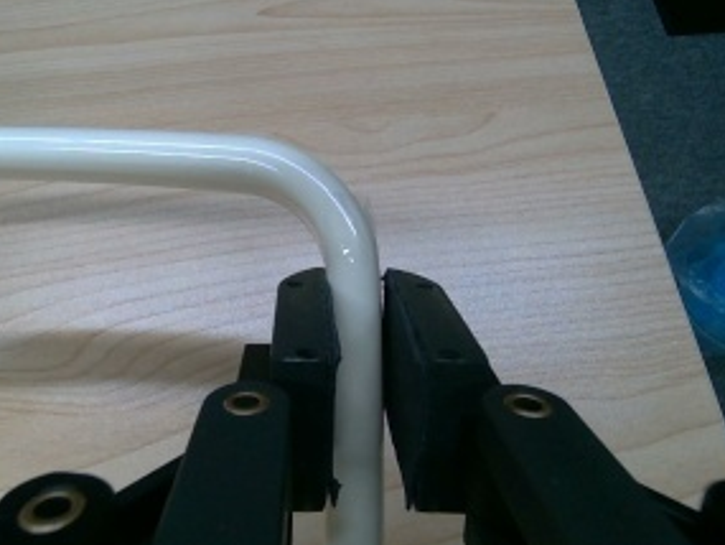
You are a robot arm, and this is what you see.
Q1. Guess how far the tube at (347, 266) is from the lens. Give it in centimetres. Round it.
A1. 10cm

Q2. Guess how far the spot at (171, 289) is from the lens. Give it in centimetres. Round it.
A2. 17cm

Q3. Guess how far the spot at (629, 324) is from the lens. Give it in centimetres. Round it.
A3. 17cm

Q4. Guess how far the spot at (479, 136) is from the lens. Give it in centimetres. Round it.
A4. 19cm

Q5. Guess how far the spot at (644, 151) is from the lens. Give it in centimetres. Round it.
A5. 99cm

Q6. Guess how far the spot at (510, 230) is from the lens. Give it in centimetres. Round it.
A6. 18cm

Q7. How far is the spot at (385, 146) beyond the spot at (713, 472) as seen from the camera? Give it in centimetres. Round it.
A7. 4cm

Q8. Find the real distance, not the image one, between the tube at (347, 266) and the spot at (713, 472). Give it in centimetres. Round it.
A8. 12cm

